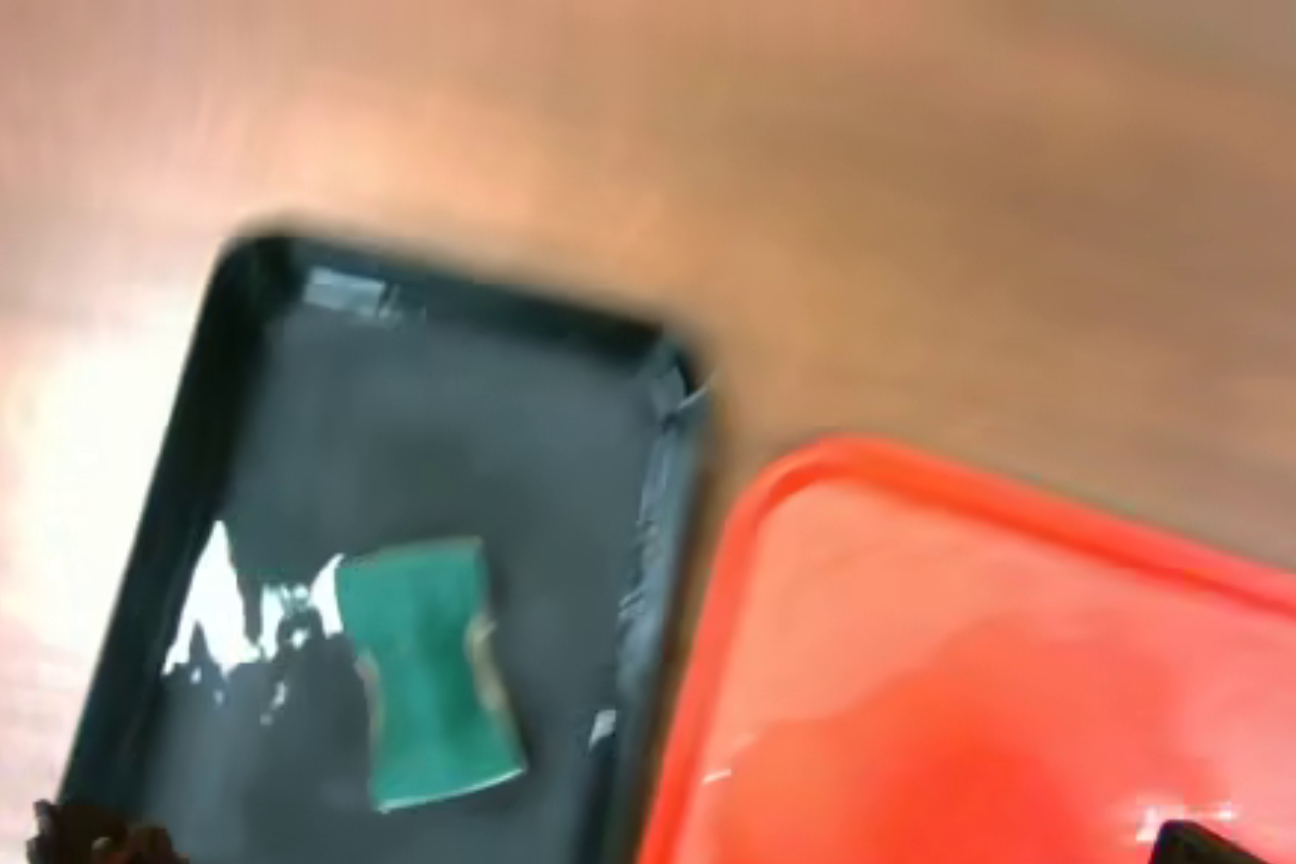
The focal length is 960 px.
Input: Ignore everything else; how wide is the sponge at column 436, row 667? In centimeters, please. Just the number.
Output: 4.8
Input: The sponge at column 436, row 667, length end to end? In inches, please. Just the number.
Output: 3.8
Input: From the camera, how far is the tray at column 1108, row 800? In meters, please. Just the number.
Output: 0.405
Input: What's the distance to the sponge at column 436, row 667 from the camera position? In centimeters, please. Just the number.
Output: 35.6
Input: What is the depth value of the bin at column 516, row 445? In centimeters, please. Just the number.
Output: 38.8
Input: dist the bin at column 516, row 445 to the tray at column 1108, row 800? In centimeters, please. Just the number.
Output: 28.9
